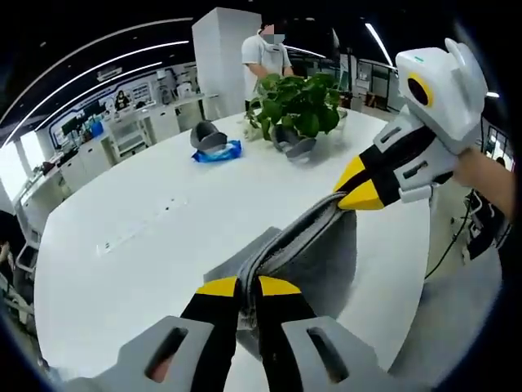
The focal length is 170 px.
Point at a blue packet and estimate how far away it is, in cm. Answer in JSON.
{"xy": [231, 151], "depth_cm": 56.9}
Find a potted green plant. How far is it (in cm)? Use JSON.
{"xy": [302, 105], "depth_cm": 49.1}
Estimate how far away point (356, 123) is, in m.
0.914
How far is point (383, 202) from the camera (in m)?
0.120
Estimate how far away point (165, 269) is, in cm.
27.8
